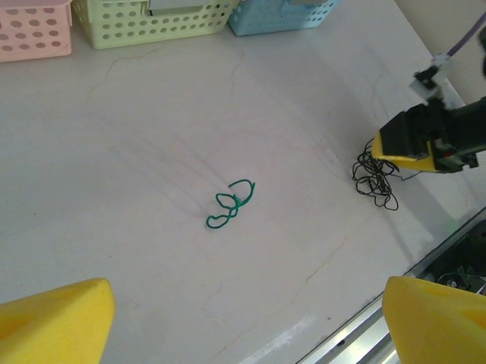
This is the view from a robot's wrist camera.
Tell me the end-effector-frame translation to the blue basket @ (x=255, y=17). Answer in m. The TCP reaches the blue basket @ (x=255, y=17) after a tool-frame translation of 0.013 m right, 0.101 m up and 0.423 m forward.
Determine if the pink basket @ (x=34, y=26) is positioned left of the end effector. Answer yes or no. yes
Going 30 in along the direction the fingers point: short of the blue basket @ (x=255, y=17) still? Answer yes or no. no
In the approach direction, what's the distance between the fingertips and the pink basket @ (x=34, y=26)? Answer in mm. Estimated 251 mm.
